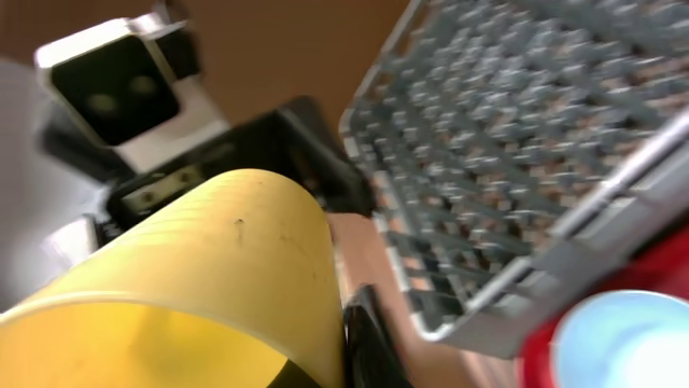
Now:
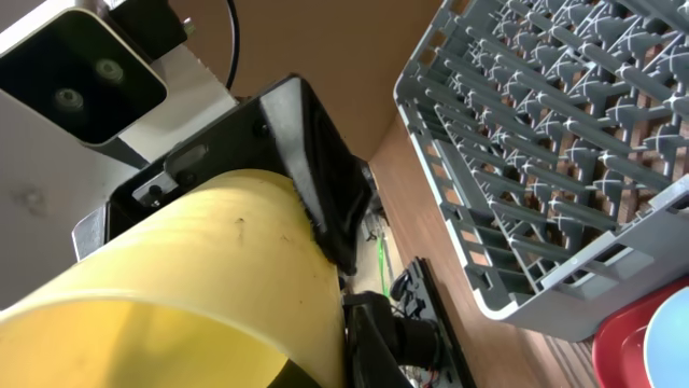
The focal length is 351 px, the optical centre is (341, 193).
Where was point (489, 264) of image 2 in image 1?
[428, 289]
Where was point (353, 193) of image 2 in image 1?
moved
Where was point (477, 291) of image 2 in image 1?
[416, 315]
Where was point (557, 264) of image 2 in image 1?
[482, 286]
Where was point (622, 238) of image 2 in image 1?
[533, 262]
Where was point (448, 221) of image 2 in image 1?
[392, 249]
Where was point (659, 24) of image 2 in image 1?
[555, 81]
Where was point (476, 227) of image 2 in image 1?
[417, 254]
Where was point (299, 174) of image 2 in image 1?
moved
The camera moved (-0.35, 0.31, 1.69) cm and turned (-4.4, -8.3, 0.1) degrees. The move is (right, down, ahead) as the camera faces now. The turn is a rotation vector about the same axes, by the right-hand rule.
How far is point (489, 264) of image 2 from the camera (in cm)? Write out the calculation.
Same point in image 1: (428, 289)
Lens distortion: small
Corrected for the turn = (428, 289) rotated by (4.4, 8.3, -0.1) degrees = (482, 264)
Shift in x = 482 - 489 = -7 px, too small to triangulate
Depth by eye ≈ 38.4 cm
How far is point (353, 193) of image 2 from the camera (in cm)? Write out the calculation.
Same point in image 1: it moved, so can't triangulate
Depth by eye ≈ 14.7 cm
